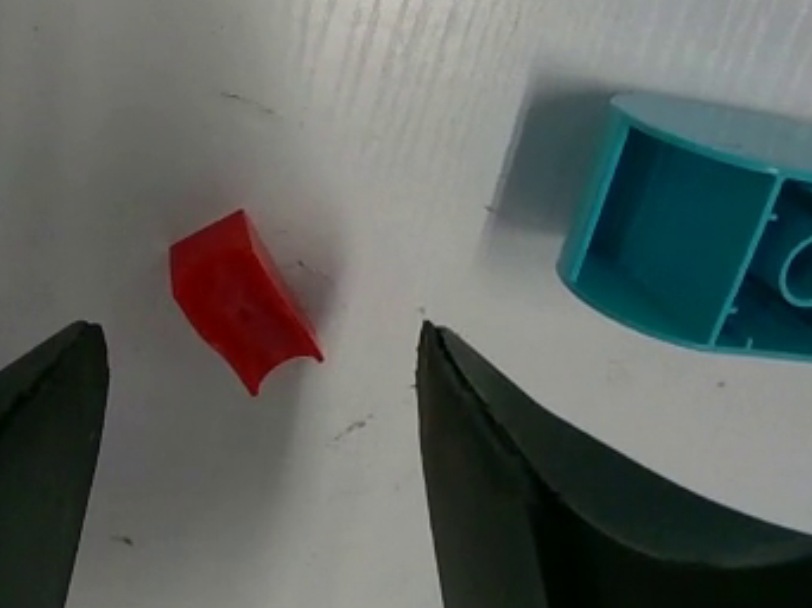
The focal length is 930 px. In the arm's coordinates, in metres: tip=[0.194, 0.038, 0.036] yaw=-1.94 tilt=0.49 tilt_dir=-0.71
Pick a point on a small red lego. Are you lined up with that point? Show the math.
Small red lego: pixel (231, 293)
Spot straight below the gripper: (245, 289)
Gap right in the image ≈ -0.002 m
Gap up in the image ≈ 0.000 m
Image right, in the arm's axes = (cos(yaw), sin(yaw)) = (cos(-1.94), sin(-1.94)) = (-0.361, -0.933)
Image up, in the arm's axes = (-sin(yaw), cos(yaw)) = (0.933, -0.361)
Move = gap right × image right + gap up × image up = -0.002 × (-0.361, -0.933) + 0.000 × (0.933, -0.361) = (0.001, 0.002) m
Goal = tip + move = (0.194, 0.038) + (0.001, 0.002) = (0.195, 0.040) m
Length of the move = √(0.001² + 0.002²) = 0.002 m
Lined up (within 0.02 m)? 0.002 < 0.02, so yes
